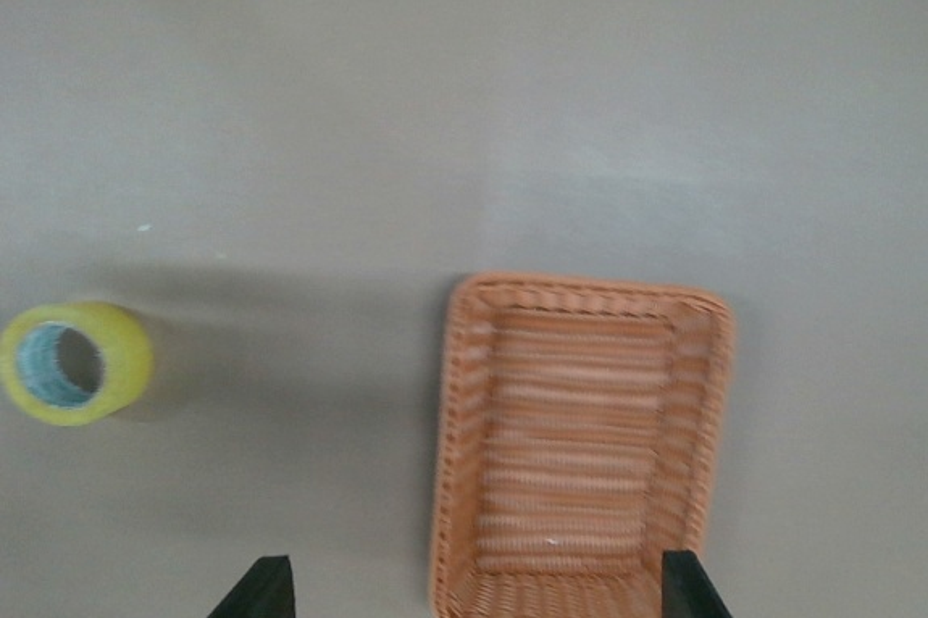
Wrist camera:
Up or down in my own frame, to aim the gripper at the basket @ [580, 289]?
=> Up
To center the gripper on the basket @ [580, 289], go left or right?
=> Right
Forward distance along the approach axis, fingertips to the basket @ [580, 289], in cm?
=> 38.6 cm
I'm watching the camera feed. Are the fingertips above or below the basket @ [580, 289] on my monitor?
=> Below
